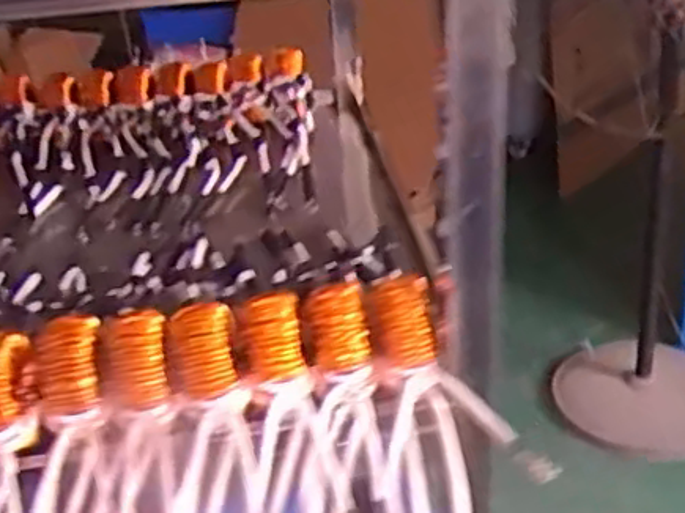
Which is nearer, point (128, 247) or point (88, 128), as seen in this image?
point (128, 247)

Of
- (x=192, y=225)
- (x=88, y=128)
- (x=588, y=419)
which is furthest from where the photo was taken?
(x=588, y=419)

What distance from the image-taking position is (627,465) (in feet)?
6.677

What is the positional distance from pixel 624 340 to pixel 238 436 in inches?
69.68

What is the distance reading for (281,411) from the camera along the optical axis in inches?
28.61

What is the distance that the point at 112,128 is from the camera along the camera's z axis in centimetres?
125.2

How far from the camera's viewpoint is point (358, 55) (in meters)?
1.357

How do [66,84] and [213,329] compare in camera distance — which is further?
[66,84]

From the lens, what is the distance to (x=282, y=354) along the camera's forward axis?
72.4cm

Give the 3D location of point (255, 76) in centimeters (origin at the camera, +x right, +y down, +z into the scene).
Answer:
(-11.8, -24.6, 128.7)

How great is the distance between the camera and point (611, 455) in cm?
206.2

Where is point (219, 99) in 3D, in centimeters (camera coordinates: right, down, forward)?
(-16.3, -20.8, 125.7)

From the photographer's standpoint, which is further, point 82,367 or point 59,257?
point 59,257

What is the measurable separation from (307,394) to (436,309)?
134 millimetres

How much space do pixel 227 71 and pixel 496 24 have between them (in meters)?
0.760

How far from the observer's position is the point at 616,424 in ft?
6.920

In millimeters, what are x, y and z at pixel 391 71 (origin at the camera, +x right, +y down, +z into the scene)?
(72, -274, 1390)

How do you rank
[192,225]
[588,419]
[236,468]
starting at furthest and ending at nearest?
[588,419], [192,225], [236,468]

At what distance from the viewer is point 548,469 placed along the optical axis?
23.69 inches

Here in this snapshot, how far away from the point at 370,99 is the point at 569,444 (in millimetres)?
961

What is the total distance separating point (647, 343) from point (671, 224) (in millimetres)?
313

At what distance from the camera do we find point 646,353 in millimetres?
2210

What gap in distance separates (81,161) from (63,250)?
210 millimetres
